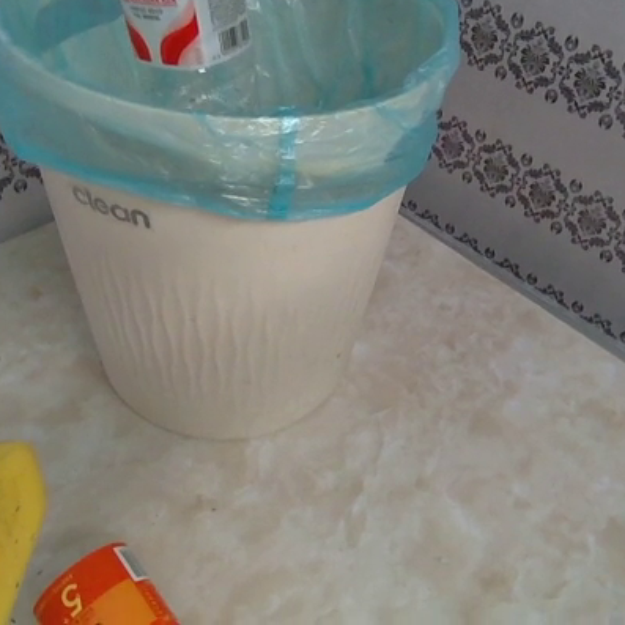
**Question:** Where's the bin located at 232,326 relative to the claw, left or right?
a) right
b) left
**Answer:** b

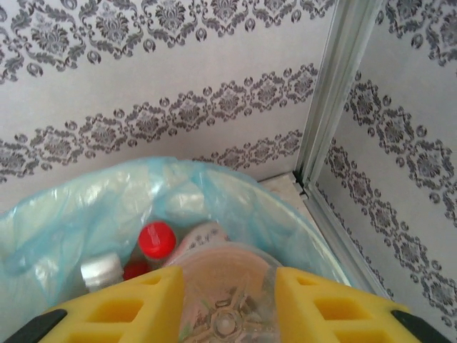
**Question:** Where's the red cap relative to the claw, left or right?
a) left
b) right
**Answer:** a

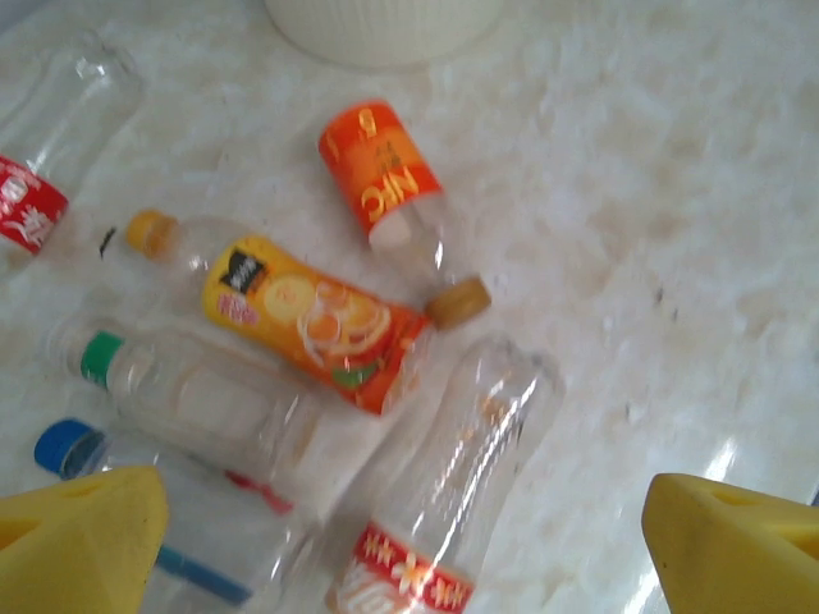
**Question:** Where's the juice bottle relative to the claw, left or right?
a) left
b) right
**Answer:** a

